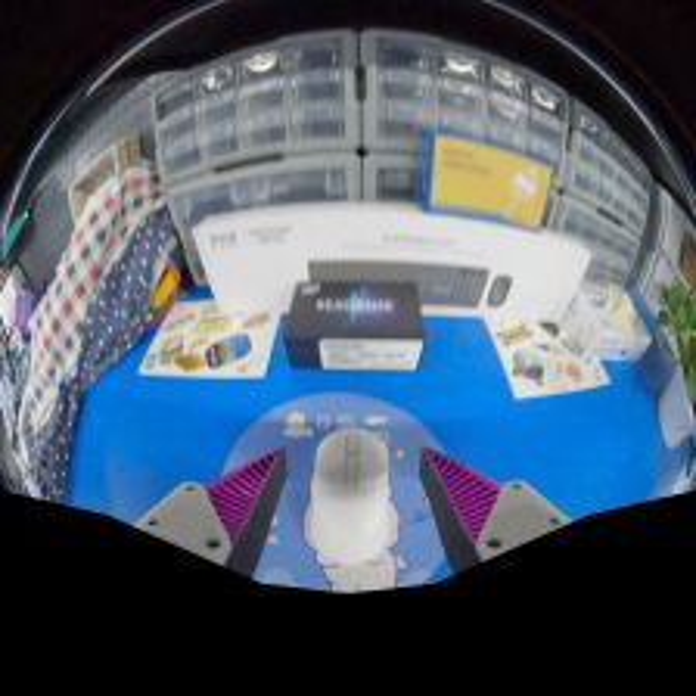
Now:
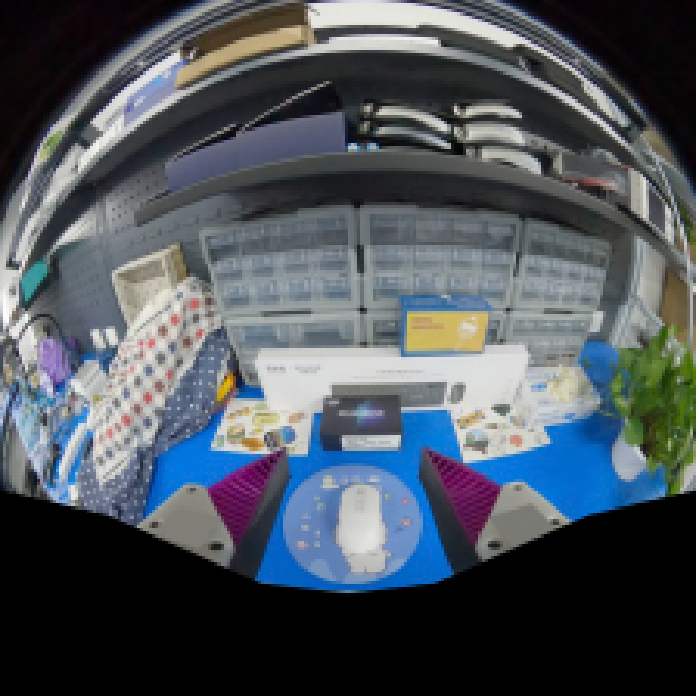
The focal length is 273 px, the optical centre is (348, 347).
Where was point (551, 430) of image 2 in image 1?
[607, 366]
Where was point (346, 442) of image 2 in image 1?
[328, 353]
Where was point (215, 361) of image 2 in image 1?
[152, 250]
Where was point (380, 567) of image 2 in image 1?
[386, 584]
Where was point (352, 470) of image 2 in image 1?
[338, 404]
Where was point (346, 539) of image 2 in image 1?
[325, 534]
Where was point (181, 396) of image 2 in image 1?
[106, 300]
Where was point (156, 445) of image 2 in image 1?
[81, 375]
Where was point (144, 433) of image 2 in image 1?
[66, 359]
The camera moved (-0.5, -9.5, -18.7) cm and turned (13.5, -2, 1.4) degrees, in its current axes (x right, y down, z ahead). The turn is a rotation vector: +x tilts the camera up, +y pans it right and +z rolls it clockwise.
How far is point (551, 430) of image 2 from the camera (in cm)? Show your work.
Same point in image 1: (607, 366)
Lens distortion: too large to triangulate
Depth ~ 43.4 cm
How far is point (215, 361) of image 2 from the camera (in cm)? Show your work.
Same point in image 1: (152, 250)
Lens distortion: too large to triangulate
Depth ~ 53.0 cm
